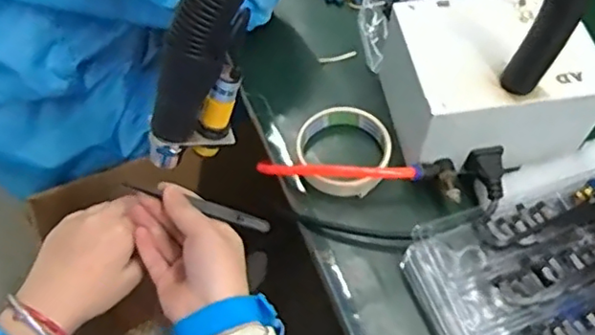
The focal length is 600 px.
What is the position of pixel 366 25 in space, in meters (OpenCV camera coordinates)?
(0.074, -0.152, 0.641)

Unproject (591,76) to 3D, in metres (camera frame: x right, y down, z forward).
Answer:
(0.236, -0.073, 0.481)

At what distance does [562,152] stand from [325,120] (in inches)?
8.64

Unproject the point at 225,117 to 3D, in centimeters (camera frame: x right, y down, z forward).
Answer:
(-4.6, -3.2, 38.1)

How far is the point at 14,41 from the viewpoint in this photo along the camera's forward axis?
0.596m

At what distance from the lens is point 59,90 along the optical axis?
2.102 ft

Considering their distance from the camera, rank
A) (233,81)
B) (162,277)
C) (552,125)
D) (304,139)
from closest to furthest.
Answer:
(233,81), (162,277), (552,125), (304,139)

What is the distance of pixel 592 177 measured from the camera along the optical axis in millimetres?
500

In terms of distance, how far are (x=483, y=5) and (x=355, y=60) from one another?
14.6cm

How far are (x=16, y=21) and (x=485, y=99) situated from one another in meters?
0.449

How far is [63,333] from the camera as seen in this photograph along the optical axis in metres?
0.416

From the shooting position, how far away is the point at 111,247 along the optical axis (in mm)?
443

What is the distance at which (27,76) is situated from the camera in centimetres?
61.0

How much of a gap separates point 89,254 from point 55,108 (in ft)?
0.995

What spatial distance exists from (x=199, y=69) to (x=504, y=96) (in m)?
0.255

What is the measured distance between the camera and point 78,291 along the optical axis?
0.430 meters

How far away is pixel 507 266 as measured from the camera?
46.1cm

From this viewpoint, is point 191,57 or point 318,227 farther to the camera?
point 318,227

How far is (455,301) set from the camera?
45.8 centimetres

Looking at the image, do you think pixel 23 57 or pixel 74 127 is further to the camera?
pixel 74 127

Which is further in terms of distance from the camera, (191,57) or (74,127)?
(74,127)

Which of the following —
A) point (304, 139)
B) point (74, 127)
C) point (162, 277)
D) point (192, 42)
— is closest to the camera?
point (192, 42)

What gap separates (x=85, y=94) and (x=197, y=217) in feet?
1.143
